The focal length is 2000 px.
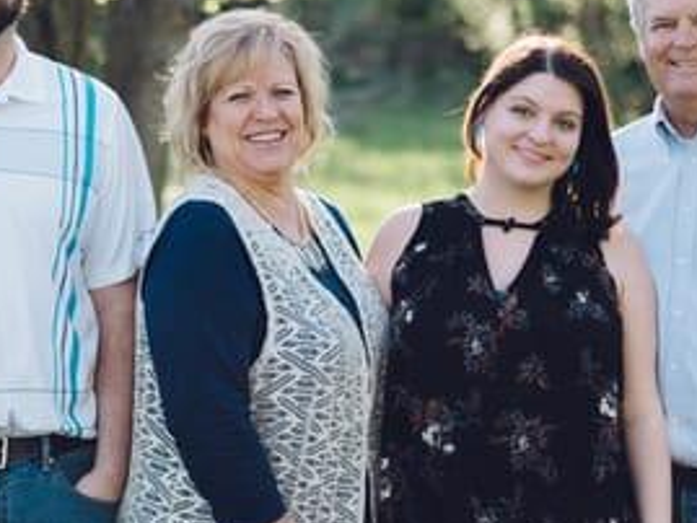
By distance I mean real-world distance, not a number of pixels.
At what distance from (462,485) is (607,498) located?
0.29m

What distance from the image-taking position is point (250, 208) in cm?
374

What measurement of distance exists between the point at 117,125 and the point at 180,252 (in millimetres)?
405

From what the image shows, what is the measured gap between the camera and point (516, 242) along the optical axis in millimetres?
3859

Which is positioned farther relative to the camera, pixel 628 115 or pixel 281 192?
pixel 628 115

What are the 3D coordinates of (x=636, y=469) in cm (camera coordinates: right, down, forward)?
(56, 40, 387)

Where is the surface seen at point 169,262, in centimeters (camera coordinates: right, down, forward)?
(-32, 0, 363)

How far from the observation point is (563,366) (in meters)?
3.75

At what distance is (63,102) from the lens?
3.85 meters

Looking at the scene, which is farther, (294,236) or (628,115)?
(628,115)

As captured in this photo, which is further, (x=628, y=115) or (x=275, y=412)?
(x=628, y=115)

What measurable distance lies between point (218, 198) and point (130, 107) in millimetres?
2578

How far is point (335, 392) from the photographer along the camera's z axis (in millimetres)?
3694

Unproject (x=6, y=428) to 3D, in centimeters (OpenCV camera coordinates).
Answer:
(-64, 31, 372)

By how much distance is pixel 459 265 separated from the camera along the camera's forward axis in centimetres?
381

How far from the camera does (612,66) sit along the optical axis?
2640 cm

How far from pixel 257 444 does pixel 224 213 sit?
43 cm

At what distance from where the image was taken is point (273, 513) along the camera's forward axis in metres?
3.61

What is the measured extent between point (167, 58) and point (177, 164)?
239 centimetres

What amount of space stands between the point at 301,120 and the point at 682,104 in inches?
33.9

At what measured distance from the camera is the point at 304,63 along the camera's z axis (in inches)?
149
